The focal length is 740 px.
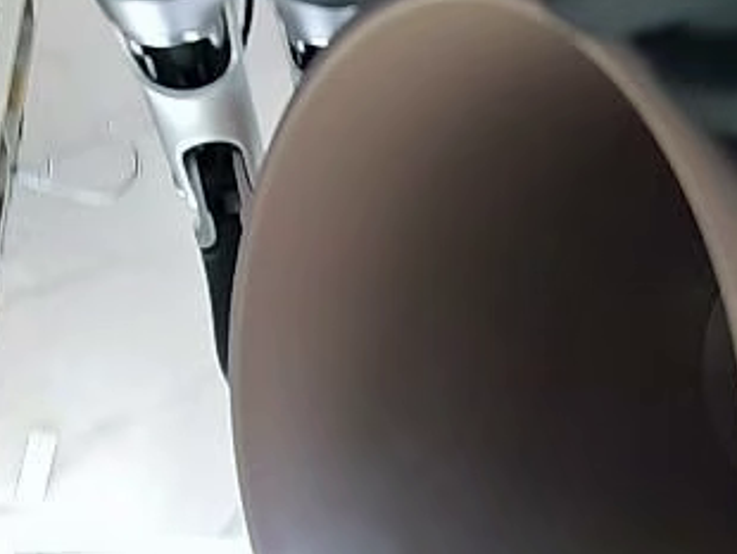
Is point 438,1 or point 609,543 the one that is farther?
point 609,543

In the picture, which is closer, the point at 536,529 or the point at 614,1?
the point at 614,1

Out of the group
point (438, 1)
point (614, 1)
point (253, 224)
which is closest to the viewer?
point (614, 1)

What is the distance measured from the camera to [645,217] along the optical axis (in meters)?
0.148

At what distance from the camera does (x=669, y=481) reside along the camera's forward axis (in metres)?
0.150

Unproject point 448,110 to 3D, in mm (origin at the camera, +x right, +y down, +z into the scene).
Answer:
(13, -25, 119)

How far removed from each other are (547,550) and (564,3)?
10.7cm

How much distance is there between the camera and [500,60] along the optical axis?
10.6 cm

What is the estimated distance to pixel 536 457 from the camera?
0.493ft

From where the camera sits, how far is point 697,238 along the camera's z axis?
15.3 cm

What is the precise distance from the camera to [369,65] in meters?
0.107

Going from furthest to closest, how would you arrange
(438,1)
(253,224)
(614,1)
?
1. (253,224)
2. (438,1)
3. (614,1)

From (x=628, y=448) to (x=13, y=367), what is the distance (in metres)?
1.579

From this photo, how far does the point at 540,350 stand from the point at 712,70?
9.9 cm

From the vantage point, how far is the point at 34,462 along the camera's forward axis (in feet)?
5.127

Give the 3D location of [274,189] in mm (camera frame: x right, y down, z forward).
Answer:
(-15, -14, 129)

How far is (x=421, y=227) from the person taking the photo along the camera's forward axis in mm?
140

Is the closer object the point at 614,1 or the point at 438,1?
the point at 614,1

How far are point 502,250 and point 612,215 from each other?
0.023m

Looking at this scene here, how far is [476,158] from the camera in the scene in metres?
0.131

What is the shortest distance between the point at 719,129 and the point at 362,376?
0.312 ft

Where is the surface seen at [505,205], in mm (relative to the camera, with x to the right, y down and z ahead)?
(26, -13, 141)
